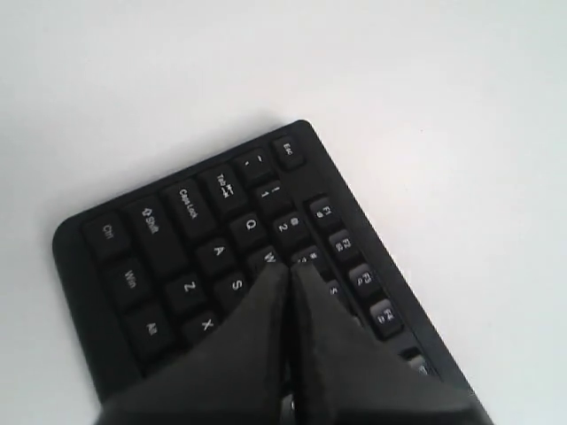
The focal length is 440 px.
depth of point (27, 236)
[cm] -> around 21.3 cm
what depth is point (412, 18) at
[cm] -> around 29.4 cm
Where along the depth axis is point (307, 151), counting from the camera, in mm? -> around 227 mm
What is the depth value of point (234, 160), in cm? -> around 21.9 cm
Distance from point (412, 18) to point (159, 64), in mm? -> around 168 mm
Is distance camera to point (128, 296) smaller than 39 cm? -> yep
